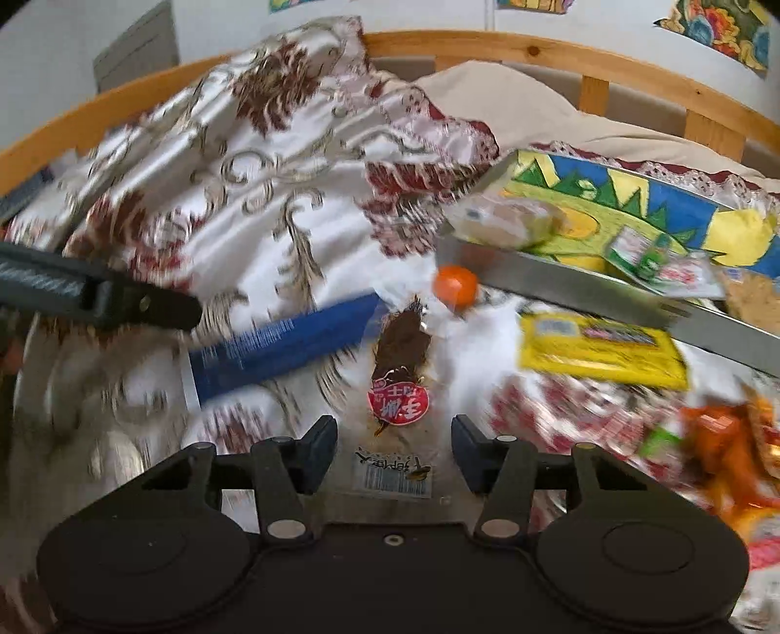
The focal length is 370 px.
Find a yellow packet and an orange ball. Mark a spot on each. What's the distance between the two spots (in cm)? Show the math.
Yellow packet: at (599, 348), depth ≈ 18.7 cm
Orange ball: at (456, 284), depth ≈ 24.8 cm
Offset in the image plane ≈ 8.7 cm
Depth offset = 24.8 - 18.7 = 6.1 cm
Straight-line distance = √(offset in the image plane² + depth offset²) = √(8.7² + 6.1²) = 10.6 cm
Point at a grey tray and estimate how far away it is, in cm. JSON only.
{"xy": [584, 287], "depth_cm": 22.0}
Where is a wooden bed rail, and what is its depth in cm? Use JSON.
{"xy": [536, 49], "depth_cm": 42.1}
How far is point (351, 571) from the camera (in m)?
0.047
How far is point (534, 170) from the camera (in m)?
0.394
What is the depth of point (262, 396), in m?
0.197
